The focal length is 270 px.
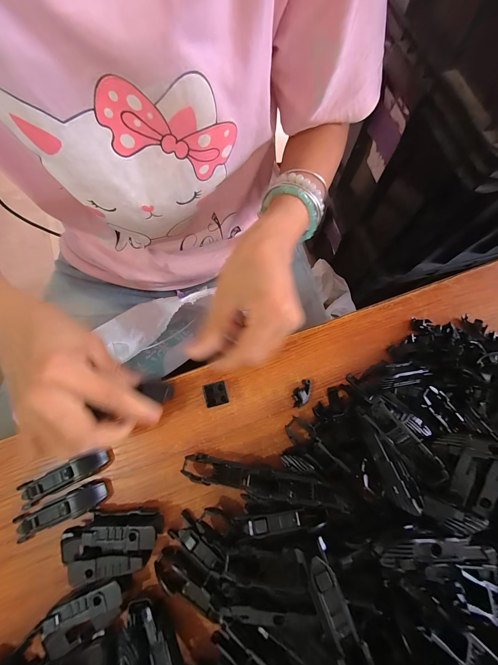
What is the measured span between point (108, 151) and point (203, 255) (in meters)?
0.15

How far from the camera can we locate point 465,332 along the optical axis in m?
0.25

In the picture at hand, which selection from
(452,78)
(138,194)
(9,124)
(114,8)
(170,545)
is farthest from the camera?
(452,78)

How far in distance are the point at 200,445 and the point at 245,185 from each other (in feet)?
0.93

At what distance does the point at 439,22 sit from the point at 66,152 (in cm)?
45.5

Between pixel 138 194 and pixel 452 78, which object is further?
pixel 452 78

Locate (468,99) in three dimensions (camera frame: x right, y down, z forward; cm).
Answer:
(26.1, -27.7, 32.1)

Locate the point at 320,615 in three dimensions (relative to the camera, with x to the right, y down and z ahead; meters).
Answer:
(0.043, 0.168, 0.160)

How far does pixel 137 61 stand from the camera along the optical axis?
155 millimetres

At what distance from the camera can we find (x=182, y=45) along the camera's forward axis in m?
0.15

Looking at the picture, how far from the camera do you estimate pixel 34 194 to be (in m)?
0.26

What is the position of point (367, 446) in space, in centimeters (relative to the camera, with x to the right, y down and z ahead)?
(8.8, 8.5, 20.0)

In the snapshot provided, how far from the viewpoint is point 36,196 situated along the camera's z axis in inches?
10.12

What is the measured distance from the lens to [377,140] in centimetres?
49.9

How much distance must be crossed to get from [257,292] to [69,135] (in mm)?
170

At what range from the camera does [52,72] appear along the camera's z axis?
15.6cm

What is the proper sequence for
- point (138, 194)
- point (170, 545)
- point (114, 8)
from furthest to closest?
point (138, 194) > point (170, 545) > point (114, 8)

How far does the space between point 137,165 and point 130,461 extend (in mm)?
246

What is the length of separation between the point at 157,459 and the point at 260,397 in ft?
0.34

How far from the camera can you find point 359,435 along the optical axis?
20.6 cm

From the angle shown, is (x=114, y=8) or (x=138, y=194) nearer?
(x=114, y=8)

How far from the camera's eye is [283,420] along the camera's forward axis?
0.791 ft

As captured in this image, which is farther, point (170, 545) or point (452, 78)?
point (452, 78)
